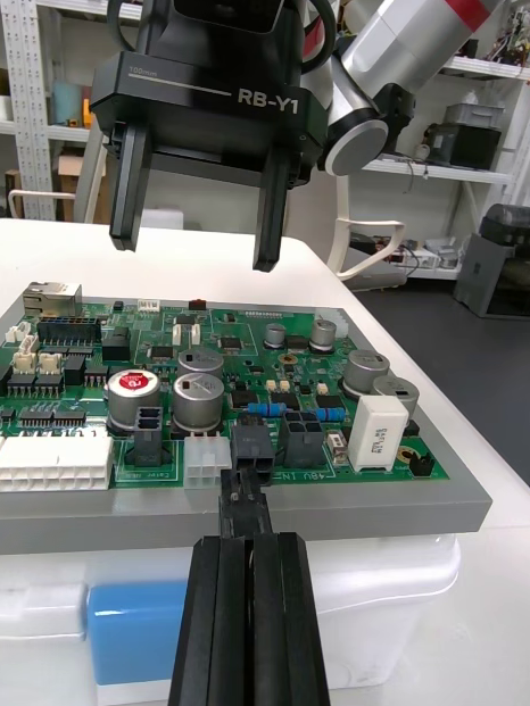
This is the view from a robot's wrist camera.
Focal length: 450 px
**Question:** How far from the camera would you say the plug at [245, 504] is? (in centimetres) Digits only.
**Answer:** 11.8

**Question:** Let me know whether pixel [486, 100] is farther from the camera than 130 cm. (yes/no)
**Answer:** Yes

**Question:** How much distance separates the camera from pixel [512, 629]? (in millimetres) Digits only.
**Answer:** 276

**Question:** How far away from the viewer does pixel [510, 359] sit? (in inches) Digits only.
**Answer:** 104.8

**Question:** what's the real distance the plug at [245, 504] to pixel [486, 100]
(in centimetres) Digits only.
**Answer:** 372.8

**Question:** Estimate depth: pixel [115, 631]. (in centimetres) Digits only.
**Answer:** 15.5

